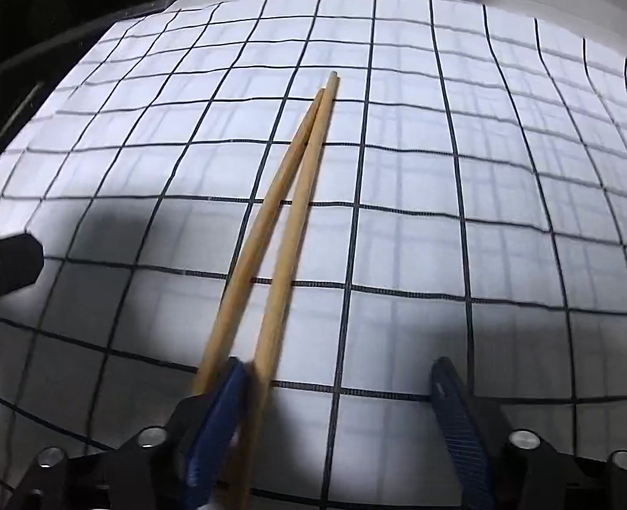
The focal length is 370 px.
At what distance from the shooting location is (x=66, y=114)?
0.721ft

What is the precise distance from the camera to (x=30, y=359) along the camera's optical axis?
0.127 m

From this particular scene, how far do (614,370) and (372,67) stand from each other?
8.57 inches

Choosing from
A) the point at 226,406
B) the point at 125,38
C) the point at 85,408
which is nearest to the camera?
the point at 226,406

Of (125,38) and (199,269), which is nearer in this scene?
(199,269)

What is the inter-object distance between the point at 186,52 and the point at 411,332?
0.262 metres

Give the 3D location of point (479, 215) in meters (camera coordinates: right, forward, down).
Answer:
(0.073, 0.151, -0.018)

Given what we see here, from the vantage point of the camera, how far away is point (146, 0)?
337mm

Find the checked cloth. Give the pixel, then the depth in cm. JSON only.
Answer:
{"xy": [455, 174], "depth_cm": 16.3}

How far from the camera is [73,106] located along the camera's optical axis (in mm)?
225

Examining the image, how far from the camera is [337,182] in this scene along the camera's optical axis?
0.164 meters

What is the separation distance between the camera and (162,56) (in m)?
0.249

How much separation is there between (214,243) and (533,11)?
1.443ft

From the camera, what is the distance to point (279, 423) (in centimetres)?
11.2

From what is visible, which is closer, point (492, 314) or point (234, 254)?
point (492, 314)

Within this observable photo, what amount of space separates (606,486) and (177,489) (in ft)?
0.307

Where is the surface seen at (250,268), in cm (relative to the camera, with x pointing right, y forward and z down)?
(-2.4, 14.2, 0.5)

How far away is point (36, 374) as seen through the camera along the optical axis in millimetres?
124
